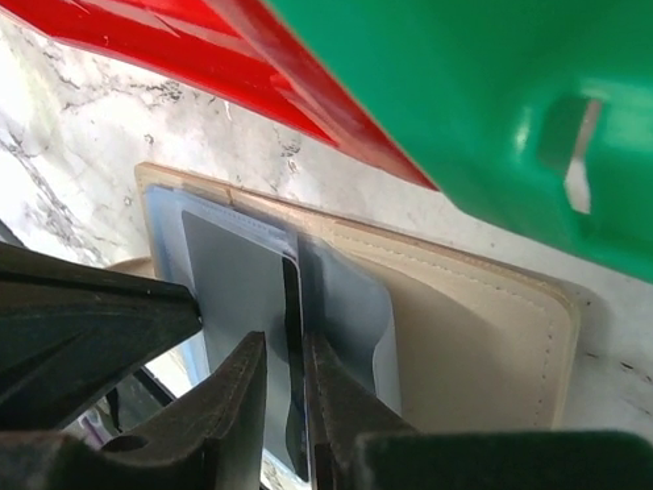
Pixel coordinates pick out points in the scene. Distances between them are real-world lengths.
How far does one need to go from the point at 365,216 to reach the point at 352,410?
2.03 inches

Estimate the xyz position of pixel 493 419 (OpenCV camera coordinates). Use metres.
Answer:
(0.038, 0.039, 0.116)

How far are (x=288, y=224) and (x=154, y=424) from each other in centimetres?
7.4

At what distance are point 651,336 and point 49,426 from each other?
16.9 cm

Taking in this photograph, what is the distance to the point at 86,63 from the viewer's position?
0.19 meters

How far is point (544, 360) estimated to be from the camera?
10.3cm

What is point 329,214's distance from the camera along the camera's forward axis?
131 mm

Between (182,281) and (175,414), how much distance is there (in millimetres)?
115

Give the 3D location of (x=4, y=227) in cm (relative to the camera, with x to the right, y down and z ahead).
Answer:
(-26.9, -1.5, 41.8)

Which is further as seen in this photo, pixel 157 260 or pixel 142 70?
pixel 157 260

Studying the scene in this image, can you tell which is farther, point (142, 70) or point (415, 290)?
point (142, 70)

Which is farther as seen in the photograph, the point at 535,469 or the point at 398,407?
the point at 398,407

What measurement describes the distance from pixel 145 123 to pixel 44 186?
150 millimetres

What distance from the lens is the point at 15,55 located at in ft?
0.79

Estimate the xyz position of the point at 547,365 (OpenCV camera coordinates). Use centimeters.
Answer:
(4.4, 2.4, 10.3)

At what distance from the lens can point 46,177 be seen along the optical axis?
28.0 centimetres

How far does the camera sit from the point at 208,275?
0.578 ft

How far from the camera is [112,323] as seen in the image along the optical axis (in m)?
0.16

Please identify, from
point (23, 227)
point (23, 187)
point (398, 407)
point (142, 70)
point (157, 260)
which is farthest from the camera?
point (23, 227)

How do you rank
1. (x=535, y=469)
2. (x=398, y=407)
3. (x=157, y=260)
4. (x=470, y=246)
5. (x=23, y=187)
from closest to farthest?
(x=535, y=469) < (x=470, y=246) < (x=398, y=407) < (x=157, y=260) < (x=23, y=187)

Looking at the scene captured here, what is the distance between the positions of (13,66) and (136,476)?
26.8 centimetres

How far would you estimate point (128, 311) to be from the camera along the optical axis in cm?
16.2

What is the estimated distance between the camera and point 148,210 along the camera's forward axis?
7.68 inches
